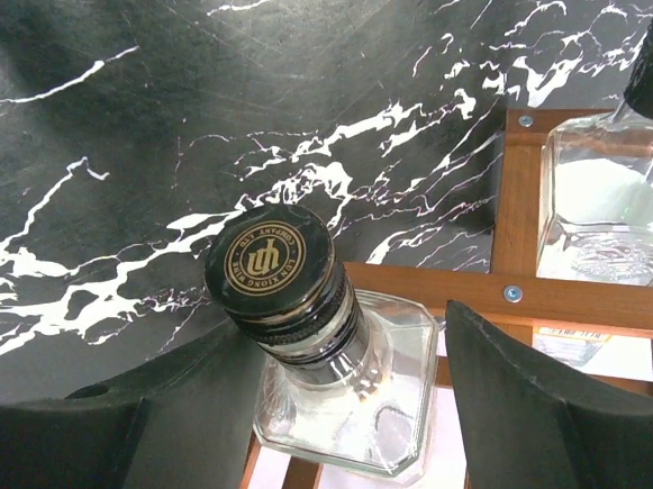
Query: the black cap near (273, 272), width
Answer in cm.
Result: 2.6 centimetres
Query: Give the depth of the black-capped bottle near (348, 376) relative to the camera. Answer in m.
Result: 0.137 metres
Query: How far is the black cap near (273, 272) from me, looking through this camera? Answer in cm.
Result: 9.3 centimetres
